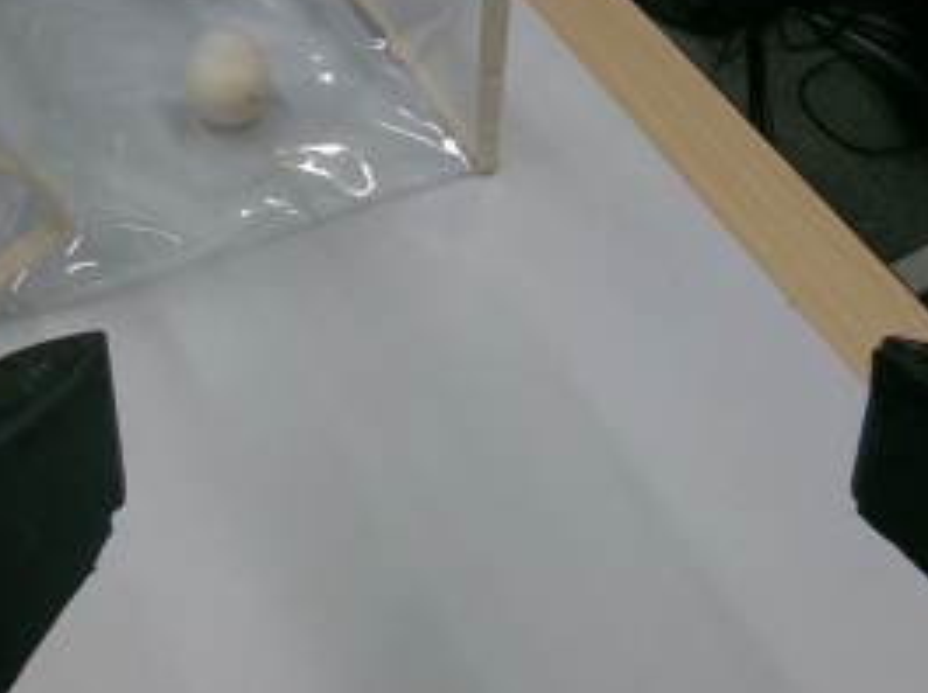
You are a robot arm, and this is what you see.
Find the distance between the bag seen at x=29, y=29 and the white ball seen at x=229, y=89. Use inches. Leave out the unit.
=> 4.2
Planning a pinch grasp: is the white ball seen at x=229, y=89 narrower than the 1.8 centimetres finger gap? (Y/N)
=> N.
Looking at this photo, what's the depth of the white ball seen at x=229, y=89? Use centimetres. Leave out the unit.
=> 35.4
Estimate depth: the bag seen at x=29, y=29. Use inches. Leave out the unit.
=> 14.4
